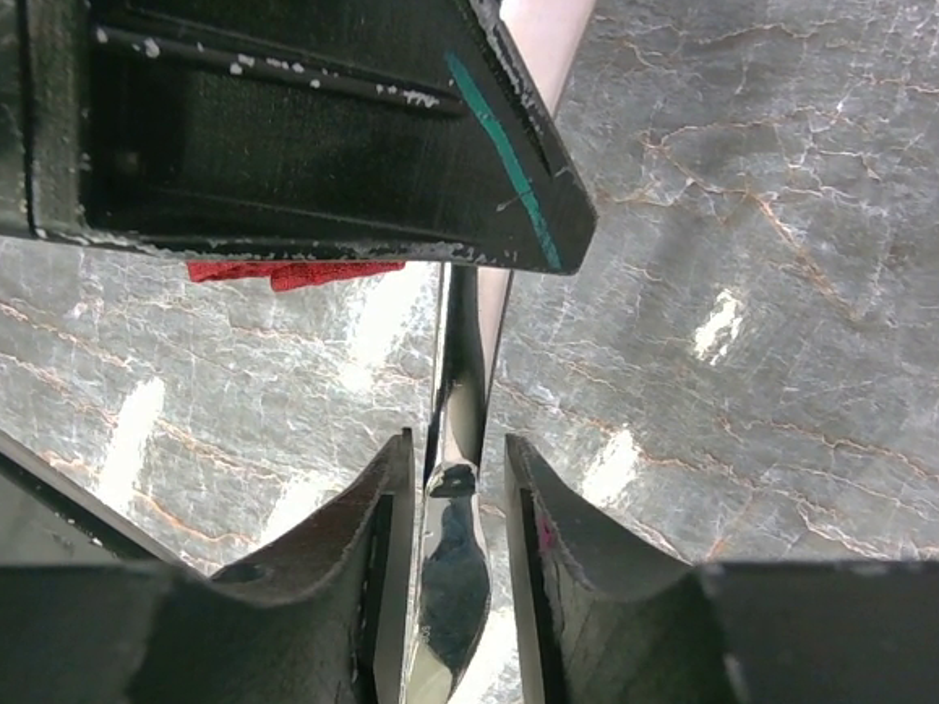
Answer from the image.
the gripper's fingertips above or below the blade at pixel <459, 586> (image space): Above.
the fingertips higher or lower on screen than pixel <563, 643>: Higher.
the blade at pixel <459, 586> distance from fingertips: 3.0 cm.
